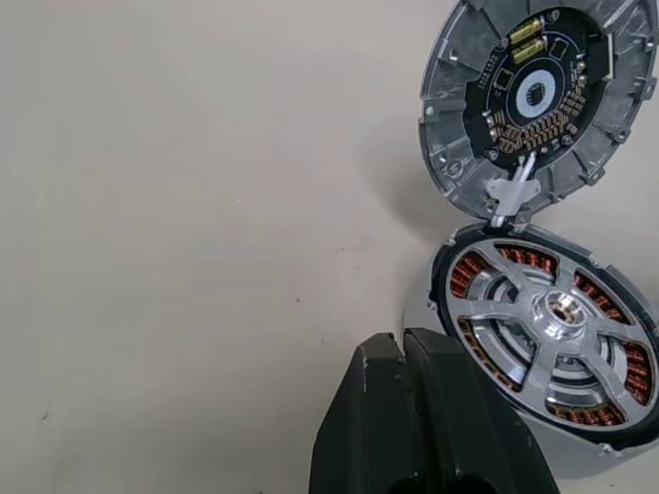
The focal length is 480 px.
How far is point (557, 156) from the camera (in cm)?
18.3
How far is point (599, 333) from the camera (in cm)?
16.5
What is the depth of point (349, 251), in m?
0.20
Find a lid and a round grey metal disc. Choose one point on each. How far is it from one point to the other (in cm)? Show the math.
Lid: pixel (535, 84), depth ~ 17.1 cm
Round grey metal disc: pixel (476, 24), depth ~ 15.5 cm
Offset in the image plane ~ 2.9 cm
Depth offset = 17.1 - 15.5 = 1.6 cm
Straight-line distance = sqrt(offset in the image plane**2 + depth offset**2) = sqrt(2.9**2 + 1.6**2) = 3.3 cm
